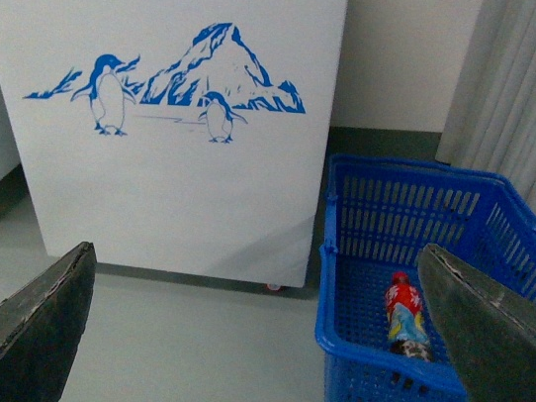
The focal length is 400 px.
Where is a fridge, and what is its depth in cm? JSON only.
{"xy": [165, 55], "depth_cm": 56.9}
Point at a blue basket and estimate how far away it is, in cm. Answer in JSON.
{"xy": [390, 206], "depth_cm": 78.9}
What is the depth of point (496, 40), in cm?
82.9
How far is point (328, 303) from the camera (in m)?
0.52
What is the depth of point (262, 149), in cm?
62.1
